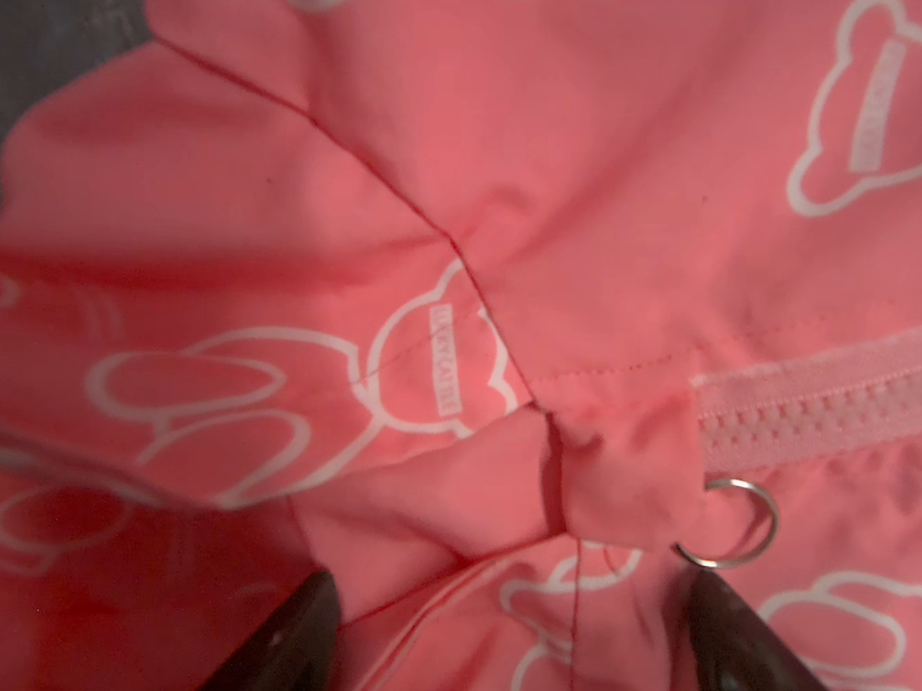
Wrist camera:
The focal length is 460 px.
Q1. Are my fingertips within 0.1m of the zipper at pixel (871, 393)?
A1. yes

